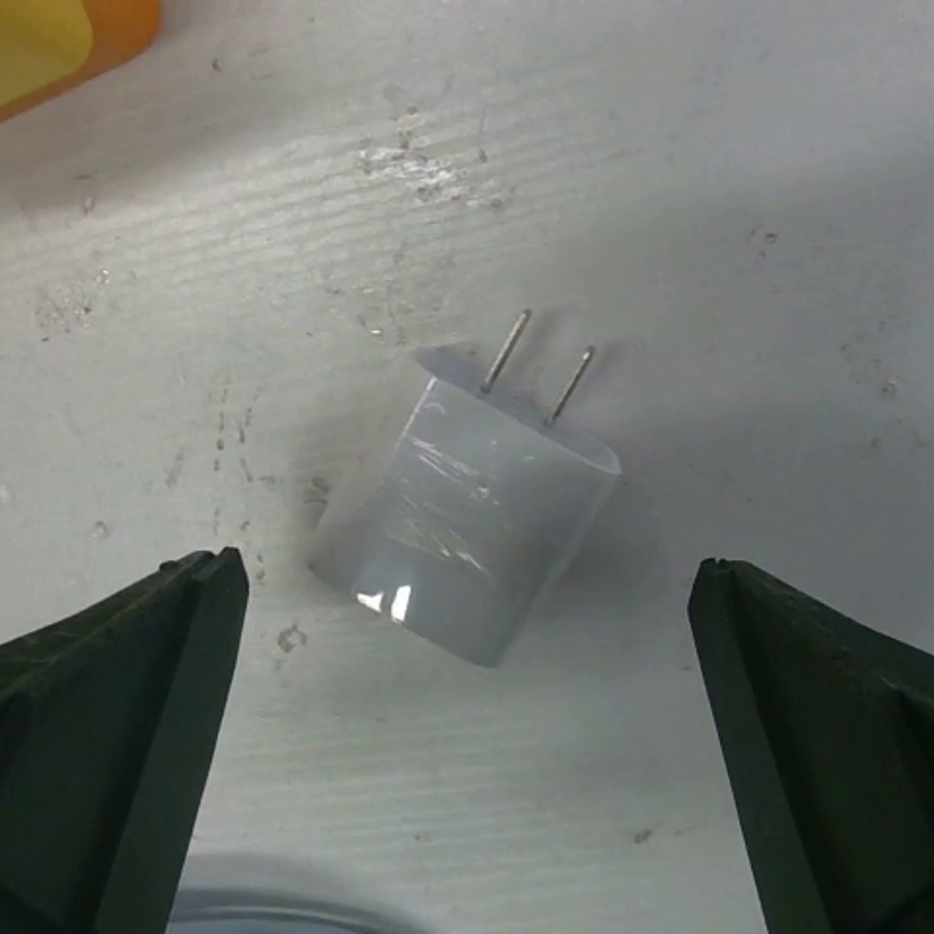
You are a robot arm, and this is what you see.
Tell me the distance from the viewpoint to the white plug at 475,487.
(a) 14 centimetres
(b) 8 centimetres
a
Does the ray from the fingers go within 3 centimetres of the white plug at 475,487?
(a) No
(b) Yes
b
